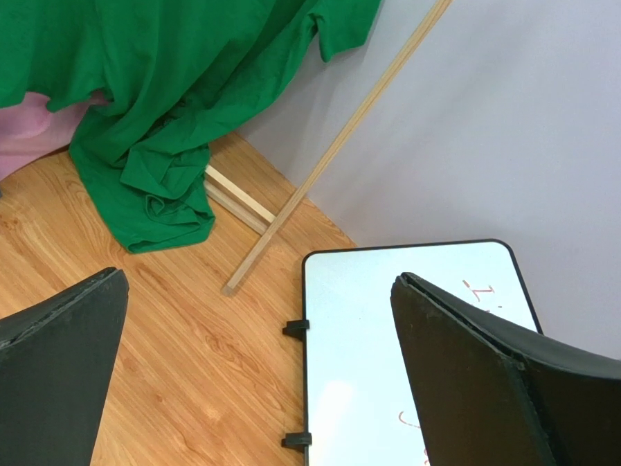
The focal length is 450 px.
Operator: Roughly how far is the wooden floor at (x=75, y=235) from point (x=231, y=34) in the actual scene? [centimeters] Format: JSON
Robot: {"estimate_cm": 31.9}
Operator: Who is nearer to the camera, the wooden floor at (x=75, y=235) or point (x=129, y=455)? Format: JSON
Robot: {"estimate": "point (x=129, y=455)"}
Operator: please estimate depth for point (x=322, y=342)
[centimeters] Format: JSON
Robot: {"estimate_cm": 60.1}
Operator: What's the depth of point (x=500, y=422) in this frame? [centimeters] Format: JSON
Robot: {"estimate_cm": 8.6}
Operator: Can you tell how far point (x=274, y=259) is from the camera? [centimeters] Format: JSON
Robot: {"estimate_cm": 69.8}
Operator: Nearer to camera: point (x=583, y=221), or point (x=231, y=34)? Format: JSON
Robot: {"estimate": "point (x=231, y=34)"}
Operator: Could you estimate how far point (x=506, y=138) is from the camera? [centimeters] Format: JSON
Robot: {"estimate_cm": 61.9}
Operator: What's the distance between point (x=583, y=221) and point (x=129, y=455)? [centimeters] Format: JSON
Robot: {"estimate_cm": 62.3}
